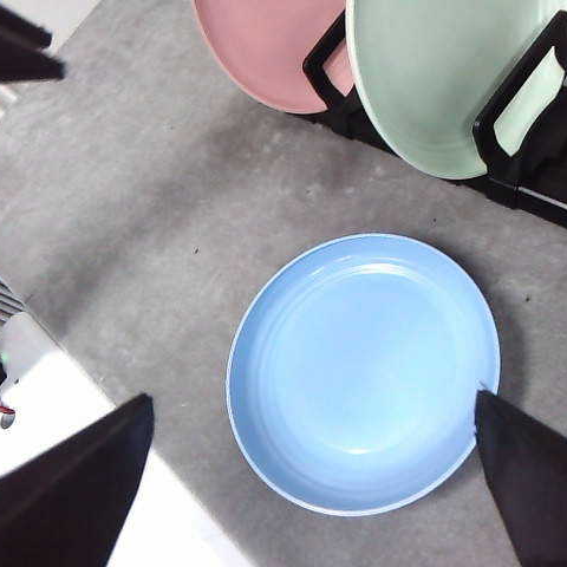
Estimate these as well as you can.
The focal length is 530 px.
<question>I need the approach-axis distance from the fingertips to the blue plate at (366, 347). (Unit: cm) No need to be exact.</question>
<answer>24 cm</answer>
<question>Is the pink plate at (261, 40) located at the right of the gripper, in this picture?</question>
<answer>no</answer>
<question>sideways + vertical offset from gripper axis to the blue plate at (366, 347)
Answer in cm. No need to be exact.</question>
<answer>4 cm to the right / 11 cm down</answer>
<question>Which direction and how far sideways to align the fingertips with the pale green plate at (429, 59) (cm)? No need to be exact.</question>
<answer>8 cm to the right</answer>
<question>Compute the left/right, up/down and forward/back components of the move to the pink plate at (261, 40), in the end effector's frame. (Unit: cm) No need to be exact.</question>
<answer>5 cm to the left / 10 cm up / 41 cm forward</answer>
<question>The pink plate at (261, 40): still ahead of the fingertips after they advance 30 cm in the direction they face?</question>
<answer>yes</answer>
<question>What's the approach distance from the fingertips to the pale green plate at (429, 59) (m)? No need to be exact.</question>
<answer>0.29 m</answer>
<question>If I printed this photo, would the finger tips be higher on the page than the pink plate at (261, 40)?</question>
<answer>no</answer>
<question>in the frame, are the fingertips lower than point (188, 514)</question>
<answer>no</answer>
